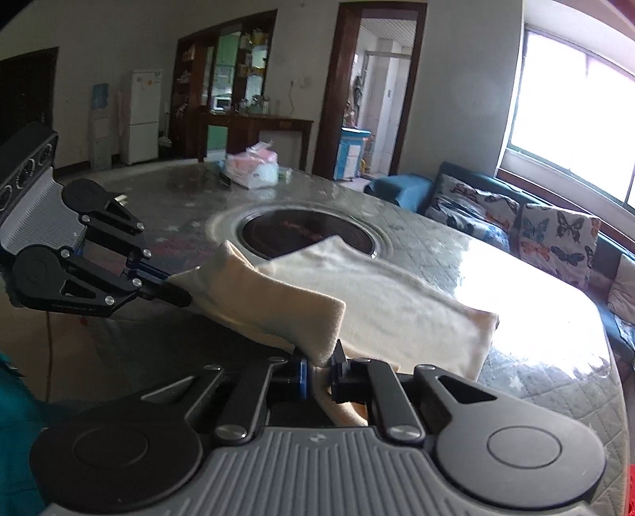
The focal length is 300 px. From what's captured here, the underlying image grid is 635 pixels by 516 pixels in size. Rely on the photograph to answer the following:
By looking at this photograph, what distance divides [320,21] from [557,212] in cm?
261.3

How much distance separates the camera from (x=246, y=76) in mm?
2894

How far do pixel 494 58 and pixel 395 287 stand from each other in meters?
2.242

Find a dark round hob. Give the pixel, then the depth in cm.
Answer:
[306,233], 50.8 cm

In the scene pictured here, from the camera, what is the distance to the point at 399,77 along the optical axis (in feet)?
12.179

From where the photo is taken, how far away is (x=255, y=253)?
421 millimetres

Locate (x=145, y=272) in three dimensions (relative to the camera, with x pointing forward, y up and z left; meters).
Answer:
(0.208, 0.003, 0.139)

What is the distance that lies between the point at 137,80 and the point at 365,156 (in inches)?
138.60

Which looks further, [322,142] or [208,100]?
[208,100]

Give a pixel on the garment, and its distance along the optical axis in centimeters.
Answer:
(381, 301), 34.8 centimeters

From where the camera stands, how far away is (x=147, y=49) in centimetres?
282.0

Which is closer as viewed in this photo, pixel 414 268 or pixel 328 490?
pixel 328 490

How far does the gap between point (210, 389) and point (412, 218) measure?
672 mm

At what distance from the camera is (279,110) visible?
268.5 centimetres

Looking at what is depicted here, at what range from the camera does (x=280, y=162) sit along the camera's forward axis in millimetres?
2780

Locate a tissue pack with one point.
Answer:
(254,169)

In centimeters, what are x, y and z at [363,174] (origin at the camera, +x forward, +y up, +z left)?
(422.5, 151.9, -68.1)

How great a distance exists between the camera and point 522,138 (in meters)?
2.057

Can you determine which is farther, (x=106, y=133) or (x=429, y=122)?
(x=106, y=133)

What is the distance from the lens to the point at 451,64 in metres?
1.635
